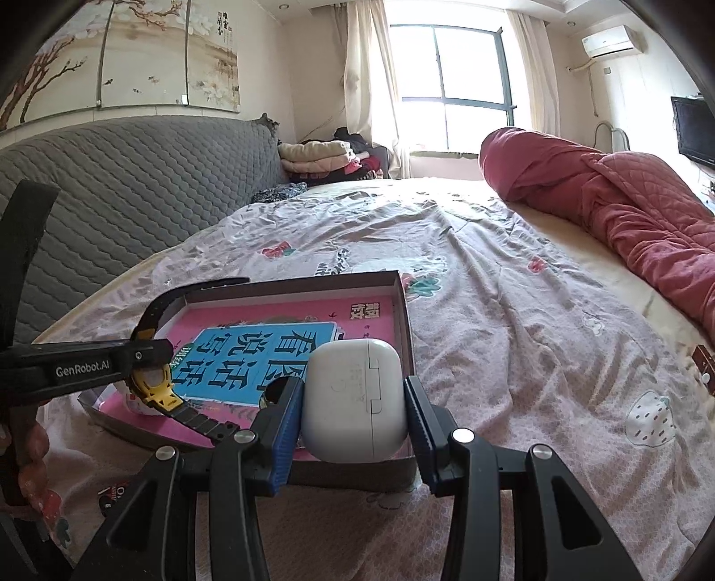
By my estimate, the white earbud case is 10.3 centimeters from the camera.
The estimated width of the white earbud case is 4.0 centimeters.
